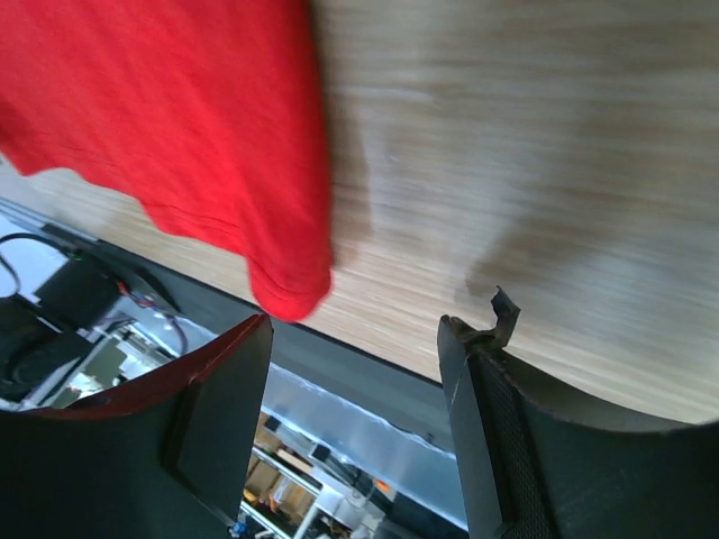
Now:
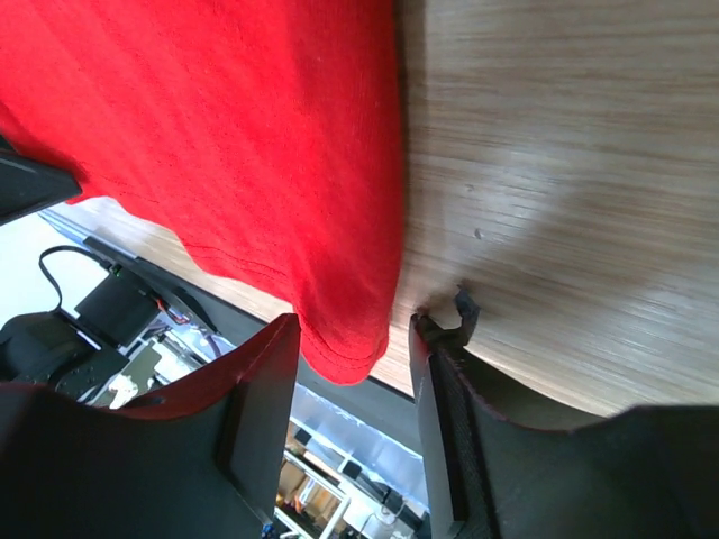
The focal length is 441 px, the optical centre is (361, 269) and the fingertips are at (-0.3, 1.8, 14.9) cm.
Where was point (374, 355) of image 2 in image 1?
[318, 290]
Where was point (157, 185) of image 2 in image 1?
[113, 144]
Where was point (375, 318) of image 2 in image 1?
[313, 248]
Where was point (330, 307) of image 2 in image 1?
[275, 245]
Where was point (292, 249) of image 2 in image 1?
[239, 195]
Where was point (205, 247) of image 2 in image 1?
[161, 206]
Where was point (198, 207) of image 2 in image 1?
[151, 162]
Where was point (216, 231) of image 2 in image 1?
[170, 187]
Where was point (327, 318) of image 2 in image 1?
[273, 257]
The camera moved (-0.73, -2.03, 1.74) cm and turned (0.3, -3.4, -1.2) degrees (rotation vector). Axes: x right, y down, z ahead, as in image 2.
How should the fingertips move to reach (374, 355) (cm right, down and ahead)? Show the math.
In image 1: (318, 290)
Lens distortion: small
Without the rotation = (318, 290) rotated by (-0.3, 3.4, 1.2) degrees = (344, 292)
Disparity in y = 292 - 355 = -63 px
Pixels from centre = 292 - 269 = 23 px
Depth = (focal length · move down - pixels from centre · move ahead) / disparity = (441 · (-2.03) - 23 · 1.74) / (-63) = (-895.23 - 40.02) / (-63) = -935.25 / (-63) = 14.8 cm
Right of the camera = (x - centre x) · depth / focal length = (374 - 361) · 14.8 / 441 = 0.4 cm
Down from the camera = (y - centre y) · depth / focal length = (355 - 269) · 14.8 / 441 = 2.9 cm
From the fingertips = (right, down, depth) - fingertips = (0.4, 2.9, 14.8) - (-0.3, 1.8, 14.9) = (0.7, 1.1, -0.1) cm
If I closed now, would that point be between the fingertips? yes
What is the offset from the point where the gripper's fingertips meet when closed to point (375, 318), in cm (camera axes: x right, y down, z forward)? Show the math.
In image 1: (313, 248)
Lens distortion: small
Without the rotation = (313, 248) rotated by (-0.3, 3.4, 1.2) degrees = (340, 250)
Disparity in y = 250 - 318 = -68 px
Pixels from centre = 250 - 269 = -19 px
Depth = (focal length · move down - pixels from centre · move ahead) / disparity = (441 · (-2.03) - (-19) · 1.74) / (-68) = (-895.23 - (-33.06)) / (-68) = -862.17 / (-68) = 12.7 cm
Right of the camera = (x - centre x) · depth / focal length = (375 - 361) · 12.7 / 441 = 0.4 cm
Down from the camera = (y - centre y) · depth / focal length = (318 - 269) · 12.7 / 441 = 1.4 cm
From the fingertips = (right, down, depth) - fingertips = (0.4, 1.4, 12.7) - (-0.3, 1.8, 14.9) = (0.7, -0.4, -2.2) cm
If I closed now, would that point be between the fingertips? no
